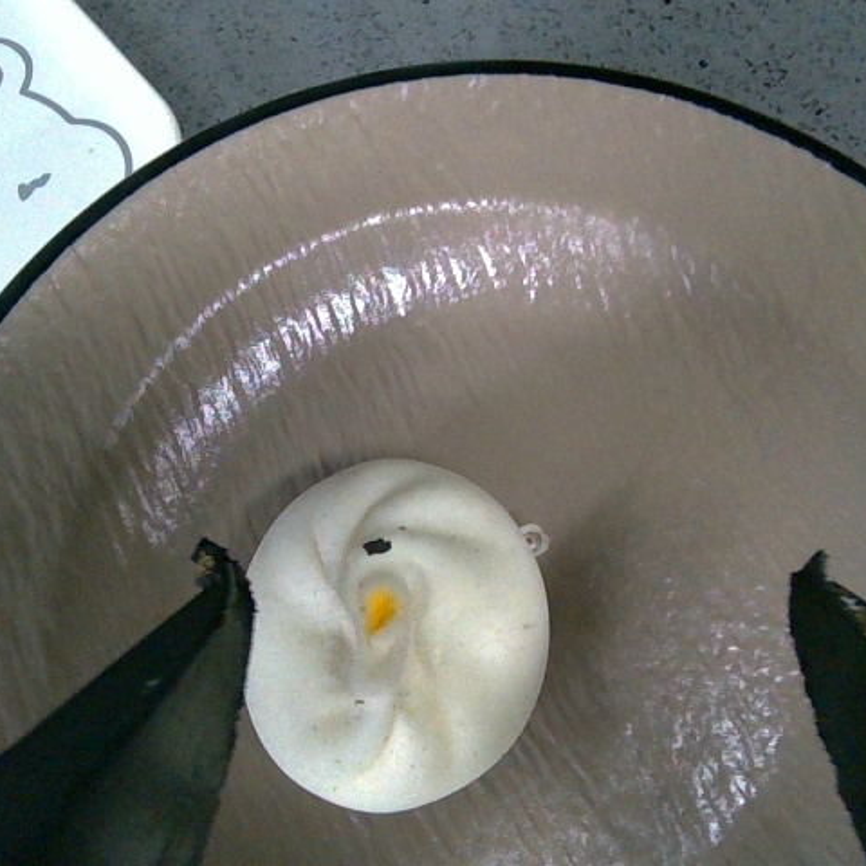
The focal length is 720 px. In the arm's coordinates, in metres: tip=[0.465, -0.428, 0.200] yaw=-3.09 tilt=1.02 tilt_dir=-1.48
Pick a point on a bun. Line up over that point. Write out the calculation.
Bun: pixel (399, 661)
Spot straight below the gripper: (507, 632)
Error right in the picture ≈ -0.017 m
Error up in the picture ≈ -0.005 m
Picture right, in the arm's axes = (cos(yaw), sin(yaw)) = (cos(-3.09), sin(-3.09)) = (-0.999, -0.052)
Picture up, in the arm's axes = (-sin(yaw), cos(yaw)) = (0.052, -0.999)
Move = error right * picture right + error up * picture up = -0.017 * (-0.999, -0.052) + (-0.005) * (0.052, -0.999) = (0.017, 0.006) m
Goal = tip + move = (0.465, -0.428) + (0.017, 0.006) = (0.482, -0.422) m
Length of the move = sqrt(0.017^2 + 0.006^2) = 0.018 m
Lined up before the move (within 0.02 m)? 0.018 < 0.02, so yes
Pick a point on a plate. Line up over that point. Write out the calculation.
Plate: pixel (594, 323)
Spot straight below the gripper: (507, 632)
Error right in the picture ≈ 0.022 m
Error up in the picture ≈ 0.071 m
Picture right, in the arm's axes = (cos(yaw), sin(yaw)) = (cos(-3.09), sin(-3.09)) = (-0.999, -0.052)
Picture up, in the arm's axes = (-sin(yaw), cos(yaw)) = (0.052, -0.999)
Move = error right * picture right + error up * picture up = 0.022 * (-0.999, -0.052) + 0.071 * (0.052, -0.999) = (-0.018, -0.072) m
Goal = tip + move = (0.465, -0.428) + (-0.018, -0.072) = (0.447, -0.500) m
Length of the move = sqrt((-0.018)^2 + (-0.072)^2) = 0.074 m
Lined up before the move (within 0.02 m)? 0.074 >= 0.02, so no
